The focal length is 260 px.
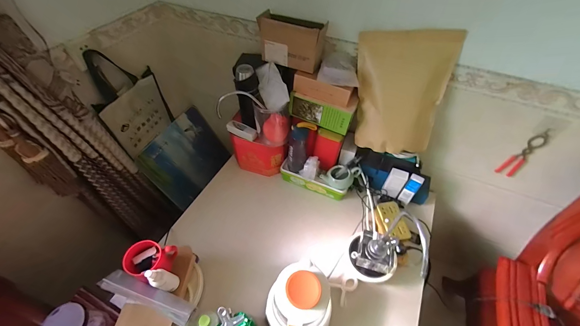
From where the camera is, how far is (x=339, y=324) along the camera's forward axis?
2.271 feet

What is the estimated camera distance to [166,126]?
1105 millimetres

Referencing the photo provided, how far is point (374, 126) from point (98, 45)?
851mm

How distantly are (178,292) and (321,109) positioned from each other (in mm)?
633

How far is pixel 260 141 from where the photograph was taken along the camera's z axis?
889mm

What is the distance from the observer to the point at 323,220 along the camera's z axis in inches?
37.26

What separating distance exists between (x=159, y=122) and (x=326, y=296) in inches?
36.94

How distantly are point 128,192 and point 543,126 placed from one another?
1.25 m

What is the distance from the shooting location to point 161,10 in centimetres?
93.3

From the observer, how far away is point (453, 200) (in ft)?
3.16

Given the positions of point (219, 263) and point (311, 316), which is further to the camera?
point (219, 263)

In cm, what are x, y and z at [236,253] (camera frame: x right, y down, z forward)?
(-17.5, 29.6, 84.8)

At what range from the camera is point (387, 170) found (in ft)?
2.83

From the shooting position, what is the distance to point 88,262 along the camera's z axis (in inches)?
37.34

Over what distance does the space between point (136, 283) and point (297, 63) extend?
0.71m

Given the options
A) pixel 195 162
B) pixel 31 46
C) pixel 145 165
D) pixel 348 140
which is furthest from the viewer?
pixel 195 162

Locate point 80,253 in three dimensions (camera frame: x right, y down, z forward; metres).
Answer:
(-0.747, 0.321, 0.919)

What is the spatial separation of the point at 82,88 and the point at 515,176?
4.305ft

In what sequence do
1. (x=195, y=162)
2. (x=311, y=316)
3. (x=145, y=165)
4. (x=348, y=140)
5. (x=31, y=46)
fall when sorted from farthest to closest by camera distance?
(x=195, y=162) > (x=145, y=165) > (x=348, y=140) > (x=31, y=46) > (x=311, y=316)

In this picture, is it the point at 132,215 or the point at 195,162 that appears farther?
the point at 195,162

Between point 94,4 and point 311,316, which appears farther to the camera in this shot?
point 94,4

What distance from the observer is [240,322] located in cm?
59.1

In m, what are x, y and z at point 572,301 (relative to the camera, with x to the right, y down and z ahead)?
(0.802, 0.392, 0.732)
